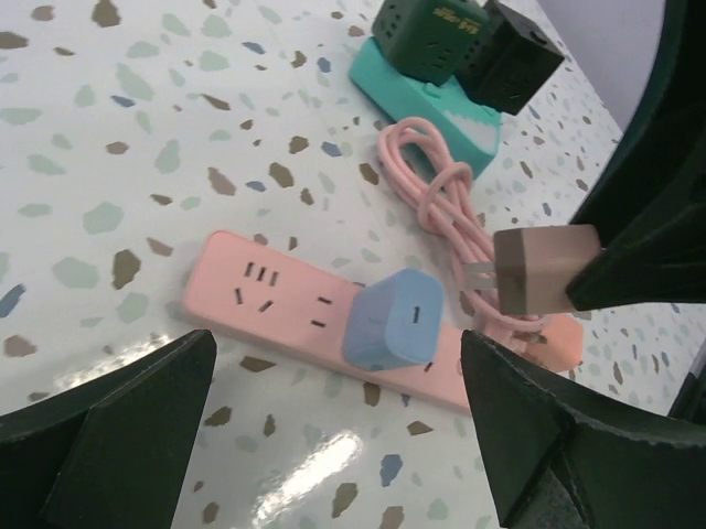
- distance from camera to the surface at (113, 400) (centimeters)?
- ~8.5 cm
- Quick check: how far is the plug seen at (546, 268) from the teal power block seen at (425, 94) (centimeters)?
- ~18.9 cm
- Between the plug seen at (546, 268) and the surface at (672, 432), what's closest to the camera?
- the surface at (672, 432)
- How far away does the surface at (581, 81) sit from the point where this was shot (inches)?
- ~24.1 in
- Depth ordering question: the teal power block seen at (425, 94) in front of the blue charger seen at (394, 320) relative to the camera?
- no
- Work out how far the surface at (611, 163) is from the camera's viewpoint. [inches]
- ~6.9 in
